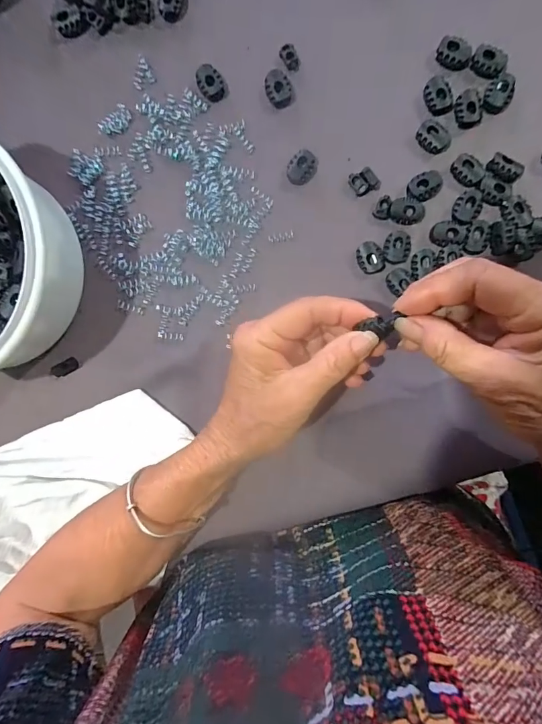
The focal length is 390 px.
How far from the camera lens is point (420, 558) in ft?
0.76

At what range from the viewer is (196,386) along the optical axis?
296mm

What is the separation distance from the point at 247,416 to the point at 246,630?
11.5 centimetres

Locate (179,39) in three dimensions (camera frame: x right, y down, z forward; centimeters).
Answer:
(-6.6, -23.2, 28.1)

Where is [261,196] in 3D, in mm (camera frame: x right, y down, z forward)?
(-7, -119, 282)

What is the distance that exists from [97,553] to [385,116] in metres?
0.35

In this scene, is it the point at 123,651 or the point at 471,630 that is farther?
the point at 123,651

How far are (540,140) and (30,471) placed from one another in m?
0.43

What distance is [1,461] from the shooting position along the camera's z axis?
0.964ft

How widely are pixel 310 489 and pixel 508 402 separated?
0.510 feet

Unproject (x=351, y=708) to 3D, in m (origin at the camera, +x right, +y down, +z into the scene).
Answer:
(0.033, 0.142, 0.161)

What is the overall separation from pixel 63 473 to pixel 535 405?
0.31m

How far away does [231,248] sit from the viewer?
287mm

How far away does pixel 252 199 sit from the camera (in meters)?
0.28

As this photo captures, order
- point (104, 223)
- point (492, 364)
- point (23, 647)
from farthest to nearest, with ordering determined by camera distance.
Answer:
1. point (104, 223)
2. point (23, 647)
3. point (492, 364)

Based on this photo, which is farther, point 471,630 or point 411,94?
point 411,94

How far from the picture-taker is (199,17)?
279mm

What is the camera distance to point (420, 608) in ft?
0.67

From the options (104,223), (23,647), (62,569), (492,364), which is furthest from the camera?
(104,223)

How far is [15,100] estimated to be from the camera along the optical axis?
28.9cm

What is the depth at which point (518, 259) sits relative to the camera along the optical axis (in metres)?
0.27

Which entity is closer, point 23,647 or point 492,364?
point 492,364

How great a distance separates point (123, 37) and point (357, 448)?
34.5cm
